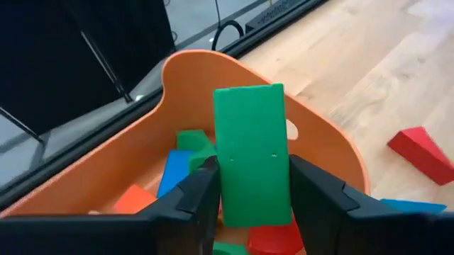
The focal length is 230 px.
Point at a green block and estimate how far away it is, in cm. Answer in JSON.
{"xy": [252, 153], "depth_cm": 9.8}
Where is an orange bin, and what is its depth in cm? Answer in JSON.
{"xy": [138, 153], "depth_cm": 23.3}
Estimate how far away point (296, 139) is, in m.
0.184
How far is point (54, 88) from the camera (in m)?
1.179
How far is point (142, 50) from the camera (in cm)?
142.0
